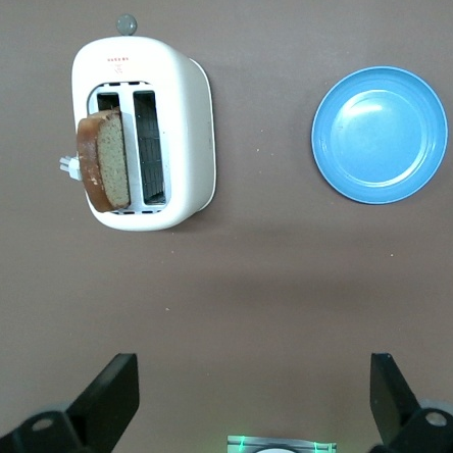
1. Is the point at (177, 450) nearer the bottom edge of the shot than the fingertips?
Yes.
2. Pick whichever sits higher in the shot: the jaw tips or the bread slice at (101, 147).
The bread slice at (101, 147) is higher in the shot.
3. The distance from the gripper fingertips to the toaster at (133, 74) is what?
About 0.376 metres.
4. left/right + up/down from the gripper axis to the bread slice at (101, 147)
Move 0.170 metres to the left and 0.107 metres up.
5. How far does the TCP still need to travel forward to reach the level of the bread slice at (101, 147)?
Around 0.241 metres forward.
